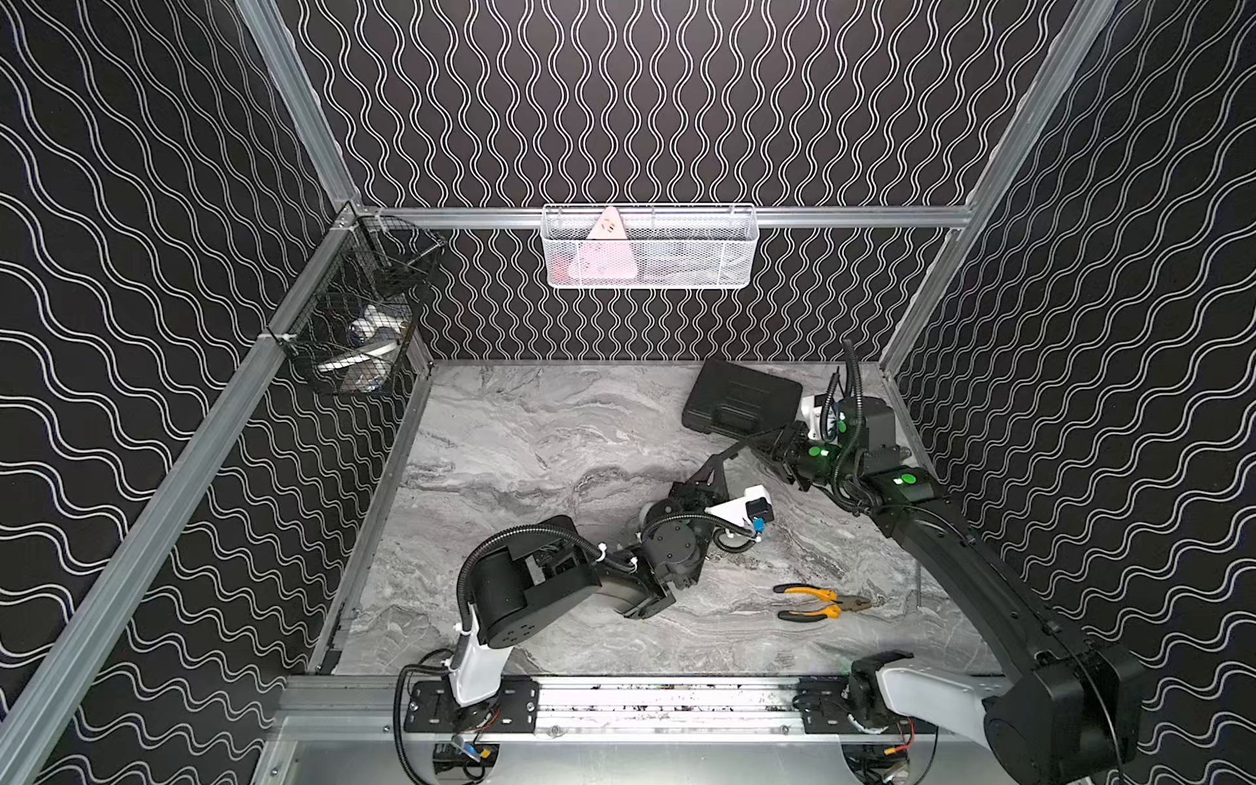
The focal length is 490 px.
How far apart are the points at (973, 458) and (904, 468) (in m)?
0.466
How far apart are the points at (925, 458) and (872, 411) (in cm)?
64.9
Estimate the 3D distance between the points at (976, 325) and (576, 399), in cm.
83.8
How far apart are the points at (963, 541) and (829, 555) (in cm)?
44.2
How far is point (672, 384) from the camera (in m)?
1.194
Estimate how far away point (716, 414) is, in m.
1.063
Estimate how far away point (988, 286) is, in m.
0.922
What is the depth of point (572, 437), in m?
1.093
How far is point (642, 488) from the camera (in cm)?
101.1
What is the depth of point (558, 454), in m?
1.063
